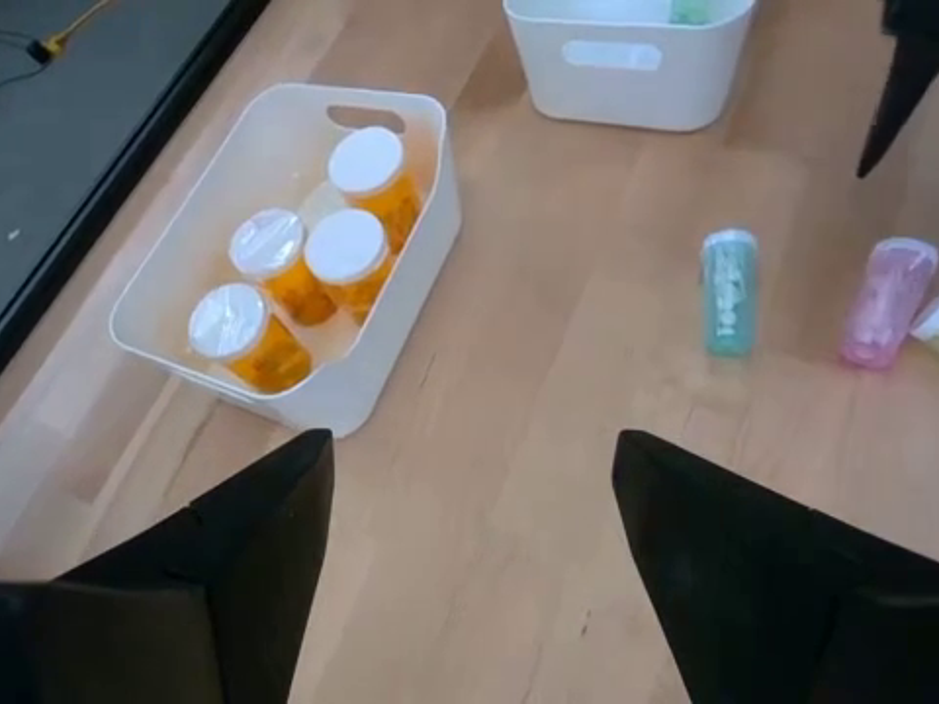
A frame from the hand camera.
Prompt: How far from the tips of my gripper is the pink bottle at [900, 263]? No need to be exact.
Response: 0.31 m

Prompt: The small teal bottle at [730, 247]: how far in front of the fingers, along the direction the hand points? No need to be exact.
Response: 0.24 m

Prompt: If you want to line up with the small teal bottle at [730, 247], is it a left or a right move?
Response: Right

